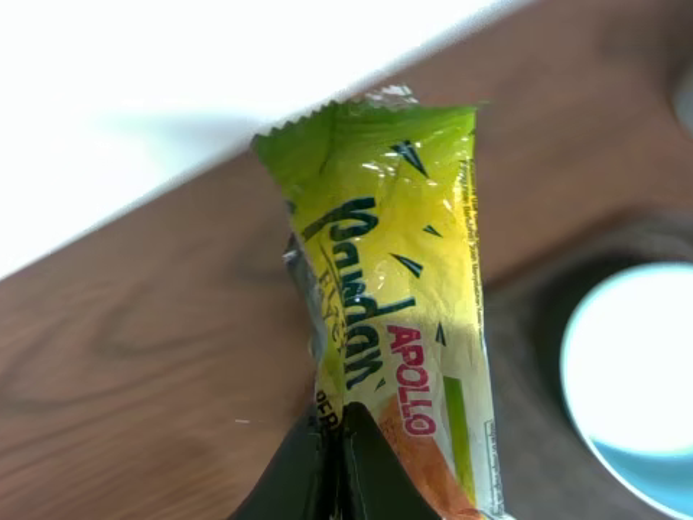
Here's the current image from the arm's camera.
- Estimate the camera's range to pixel (635, 46).
(A) 14.6 inches
(B) 8.0 inches
(C) 48.0 inches
(D) 26.5 inches
- A
- Work out how far pixel (110, 135) is from the camera's viewpoint.
(A) 18.9 inches
(B) 12.7 inches
(C) 28.0 inches
- B
- I'm checking: pixel (224, 263) further than 7 inches from the camera?
(A) No
(B) Yes
- B
- How much distance separates the camera from pixel (97, 408)?
(A) 12.4 inches
(B) 8.8 inches
- A
